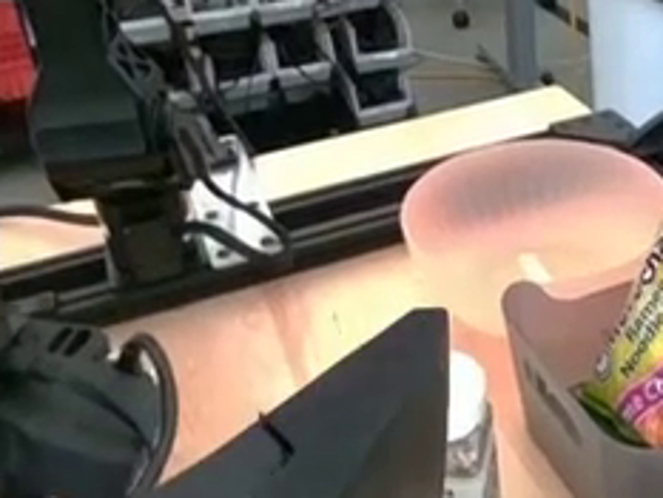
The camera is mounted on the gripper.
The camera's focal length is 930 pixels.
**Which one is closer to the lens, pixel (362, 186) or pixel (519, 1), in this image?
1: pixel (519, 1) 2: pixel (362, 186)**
2: pixel (362, 186)

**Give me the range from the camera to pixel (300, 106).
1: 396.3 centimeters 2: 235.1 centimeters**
2: 235.1 centimeters

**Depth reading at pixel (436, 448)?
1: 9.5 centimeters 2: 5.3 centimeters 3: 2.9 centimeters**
1: 9.5 centimeters

